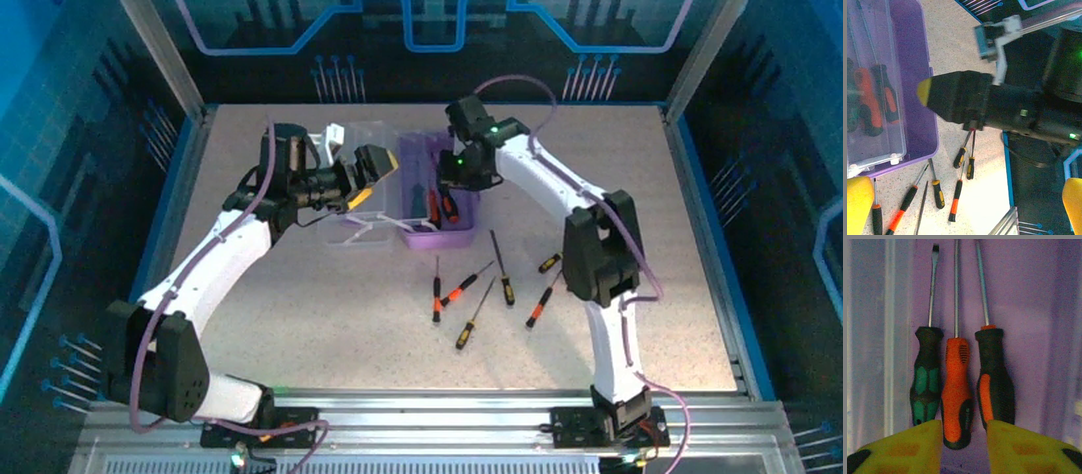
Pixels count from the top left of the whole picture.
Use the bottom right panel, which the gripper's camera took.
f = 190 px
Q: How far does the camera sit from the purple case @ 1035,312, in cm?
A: 16.8 cm
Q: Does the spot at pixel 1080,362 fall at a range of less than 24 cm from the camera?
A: yes
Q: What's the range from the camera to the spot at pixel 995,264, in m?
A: 0.175 m
